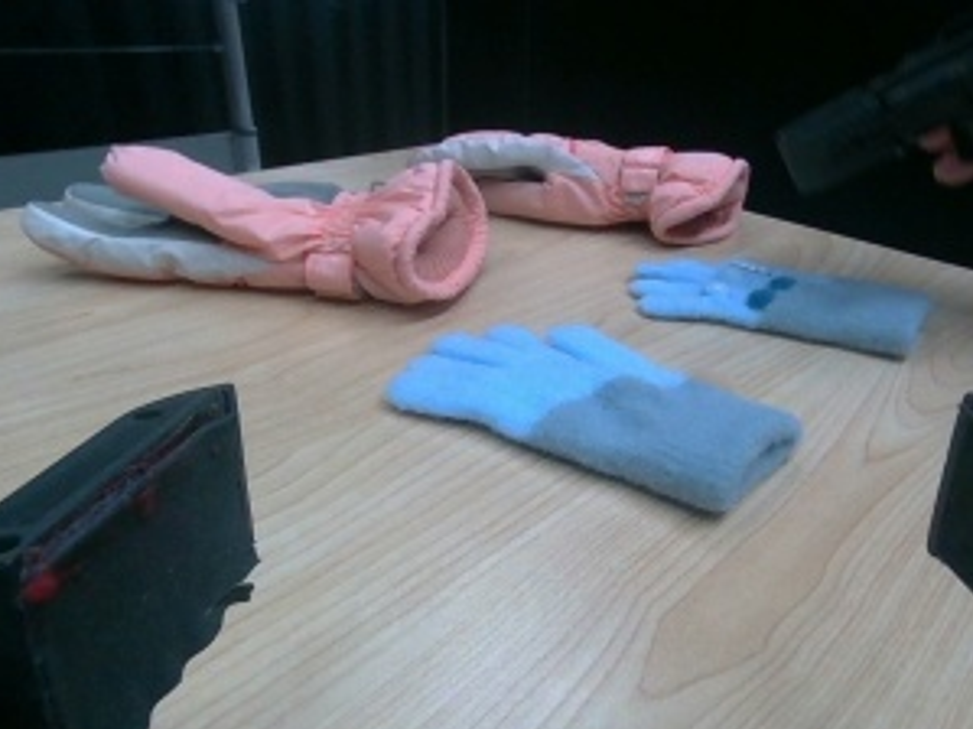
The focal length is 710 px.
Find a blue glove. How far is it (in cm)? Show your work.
Location: (860, 317)
Opposite edges: (632, 278), (918, 325)
Apparent size = √((918 − 632)² + (325 − 278)²) = 290 px
True size ≈ 13.2 cm
Depth = focal length × true size ÷ apparent size = 710 × 13.2 ÷ 290 = 32.3 cm
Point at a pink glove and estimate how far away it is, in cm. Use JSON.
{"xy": [388, 245], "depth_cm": 29.2}
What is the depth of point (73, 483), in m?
0.067
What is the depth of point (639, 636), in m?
0.166
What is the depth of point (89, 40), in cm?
175.1
